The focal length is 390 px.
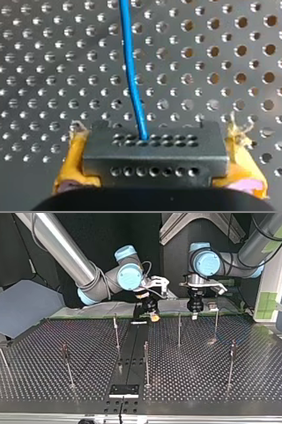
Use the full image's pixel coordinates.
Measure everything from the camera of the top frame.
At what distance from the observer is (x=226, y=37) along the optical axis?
0.311 metres

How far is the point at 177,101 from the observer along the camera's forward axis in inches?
13.00

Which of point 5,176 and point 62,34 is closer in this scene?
point 62,34

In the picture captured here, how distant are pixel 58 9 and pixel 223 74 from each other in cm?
15.6

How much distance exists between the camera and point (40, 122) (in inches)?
14.82

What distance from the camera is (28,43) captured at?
0.368m

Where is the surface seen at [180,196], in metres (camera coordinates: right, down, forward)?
(0.009, 0.020, 0.087)

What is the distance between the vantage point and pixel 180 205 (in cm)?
8.4

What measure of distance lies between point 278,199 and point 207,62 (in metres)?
0.124

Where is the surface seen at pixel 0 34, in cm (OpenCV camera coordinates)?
(-12.8, -6.4, 37.3)

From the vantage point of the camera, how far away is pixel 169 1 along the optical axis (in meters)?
0.323

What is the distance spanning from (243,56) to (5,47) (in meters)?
0.215

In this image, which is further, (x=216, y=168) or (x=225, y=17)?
(x=225, y=17)

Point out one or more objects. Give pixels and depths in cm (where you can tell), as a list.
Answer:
- dark grey connector (152,140): 12.2 cm
- blue cable (130,47)

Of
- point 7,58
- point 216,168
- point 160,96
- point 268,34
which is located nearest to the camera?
point 216,168

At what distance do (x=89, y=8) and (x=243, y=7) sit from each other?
0.131m

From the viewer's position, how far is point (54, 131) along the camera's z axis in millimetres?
372

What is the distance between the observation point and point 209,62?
1.035 ft
